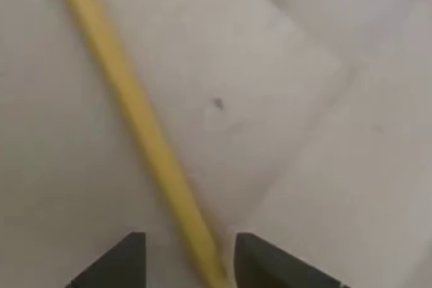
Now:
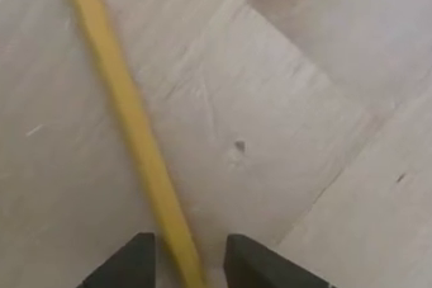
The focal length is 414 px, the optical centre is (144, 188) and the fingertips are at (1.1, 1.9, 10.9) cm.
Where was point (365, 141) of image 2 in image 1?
[340, 90]
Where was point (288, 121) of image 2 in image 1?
[266, 75]
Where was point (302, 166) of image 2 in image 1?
[278, 120]
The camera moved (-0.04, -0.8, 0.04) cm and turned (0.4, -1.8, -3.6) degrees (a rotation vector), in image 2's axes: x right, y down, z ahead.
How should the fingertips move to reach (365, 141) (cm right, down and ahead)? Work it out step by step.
In image 1: (340, 90)
Lens distortion: small
With the camera's turn undone = (340, 90) rotated by (-0.4, 1.8, 3.6) degrees = (362, 105)
Disparity in y = 105 - 141 = -36 px
Pixels from centre = 105 - 188 = -83 px
Depth = (focal length · move down - pixels from centre · move ahead) / disparity = (414 · (-0.8) - (-83) · 0.04) / (-36) = (-331.2 - (-3.32)) / (-36) = -327.88 / (-36) = 9.1 cm
Right of the camera = (x - centre x) · depth / focal length = (365 - 144) · 9.1 / 414 = 4.9 cm
Down from the camera = (y - centre y) · depth / focal length = (141 - 188) · 9.1 / 414 = -1.0 cm
Offset = (right, down, depth) - fingertips = (4.9, -1.0, 9.1) - (1.1, 1.9, 10.9) = (3.8, -2.9, -1.8) cm
Is that point where the fingertips would close? no
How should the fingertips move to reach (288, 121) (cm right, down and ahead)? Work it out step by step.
In image 1: (266, 75)
Lens distortion: small
With the camera's turn undone = (266, 75) rotated by (-0.4, 1.8, 3.6) degrees = (287, 85)
Disparity in y = 85 - 121 = -36 px
Pixels from centre = 85 - 188 = -103 px
Depth = (focal length · move down - pixels from centre · move ahead) / disparity = (414 · (-0.8) - (-103) · 0.04) / (-36) = (-331.2 - (-4.12)) / (-36) = -327.08 / (-36) = 9.1 cm
Right of the camera = (x - centre x) · depth / focal length = (288 - 144) · 9.1 / 414 = 3.2 cm
Down from the camera = (y - centre y) · depth / focal length = (121 - 188) · 9.1 / 414 = -1.5 cm
Offset = (right, down, depth) - fingertips = (3.2, -1.5, 9.1) - (1.1, 1.9, 10.9) = (2.1, -3.4, -1.8) cm
Is that point where the fingertips would close? no
